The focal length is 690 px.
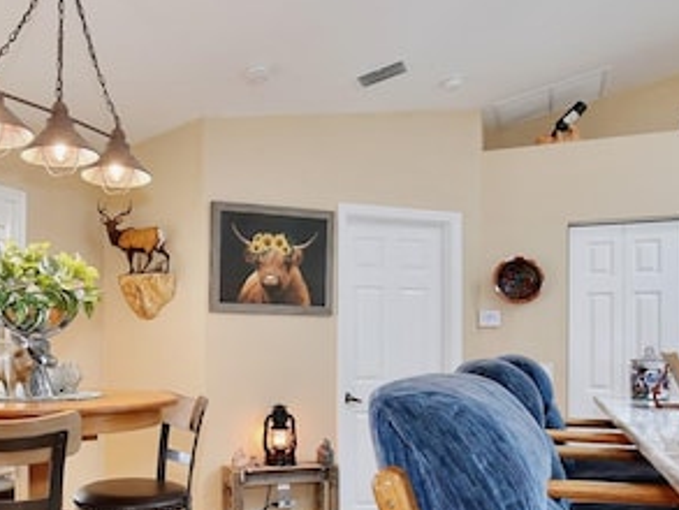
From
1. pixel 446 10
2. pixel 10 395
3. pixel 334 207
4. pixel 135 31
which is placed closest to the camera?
pixel 10 395

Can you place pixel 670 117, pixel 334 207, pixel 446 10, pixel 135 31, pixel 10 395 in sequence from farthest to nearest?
pixel 670 117, pixel 334 207, pixel 446 10, pixel 135 31, pixel 10 395

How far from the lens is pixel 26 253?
2.02 meters

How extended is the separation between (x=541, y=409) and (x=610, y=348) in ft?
8.12

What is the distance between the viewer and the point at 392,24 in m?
3.39

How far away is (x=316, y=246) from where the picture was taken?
408cm

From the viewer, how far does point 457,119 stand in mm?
4627

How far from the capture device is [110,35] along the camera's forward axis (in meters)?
2.84

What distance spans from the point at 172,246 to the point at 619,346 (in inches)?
109

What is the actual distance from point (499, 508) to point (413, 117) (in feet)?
12.4

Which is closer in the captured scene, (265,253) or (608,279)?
(265,253)

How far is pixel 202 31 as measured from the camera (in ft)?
9.88

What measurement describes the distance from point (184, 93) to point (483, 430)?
9.73 feet

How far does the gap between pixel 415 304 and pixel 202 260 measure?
1.46 metres

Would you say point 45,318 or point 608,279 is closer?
point 45,318

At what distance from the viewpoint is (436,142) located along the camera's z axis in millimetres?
4558

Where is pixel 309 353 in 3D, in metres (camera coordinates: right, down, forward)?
(-0.19, 0.58, 3.99)

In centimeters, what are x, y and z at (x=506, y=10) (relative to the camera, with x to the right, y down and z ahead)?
(72, -111, 357)

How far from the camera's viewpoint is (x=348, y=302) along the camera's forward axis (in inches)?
165

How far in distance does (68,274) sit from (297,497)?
2271 mm

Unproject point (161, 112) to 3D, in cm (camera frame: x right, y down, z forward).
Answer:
(-97, -76, 369)

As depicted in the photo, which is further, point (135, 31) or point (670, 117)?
point (670, 117)

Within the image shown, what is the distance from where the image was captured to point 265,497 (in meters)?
3.72
